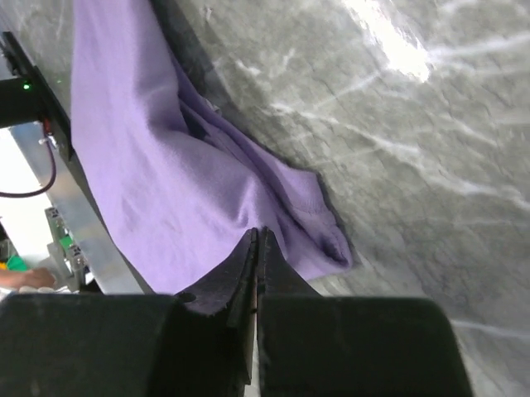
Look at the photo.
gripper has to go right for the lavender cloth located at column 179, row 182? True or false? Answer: false
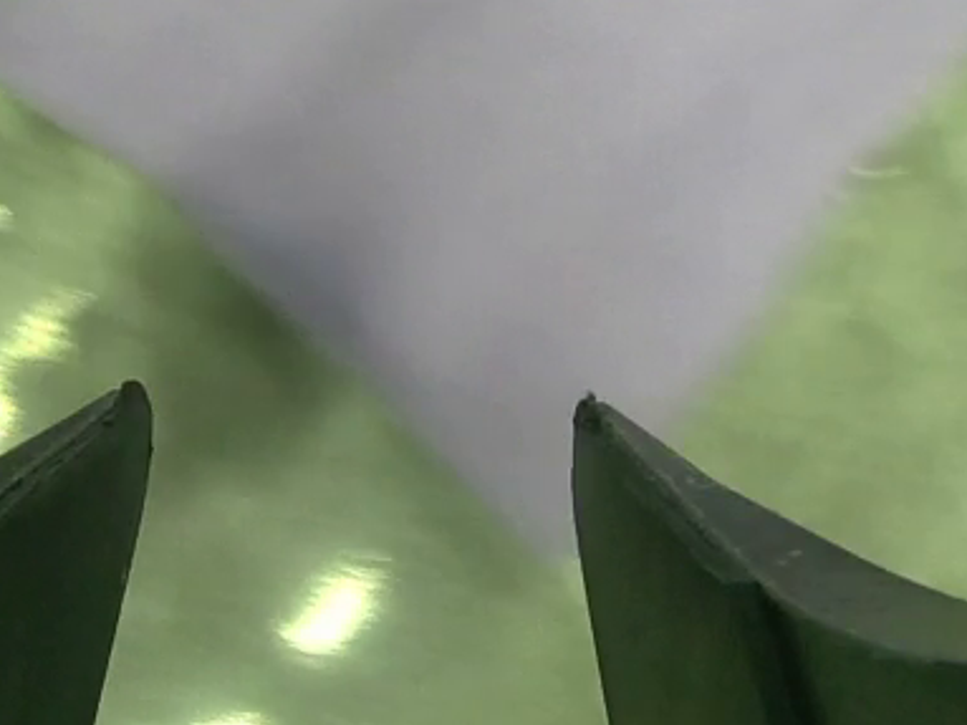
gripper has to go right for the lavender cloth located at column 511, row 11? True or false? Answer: true
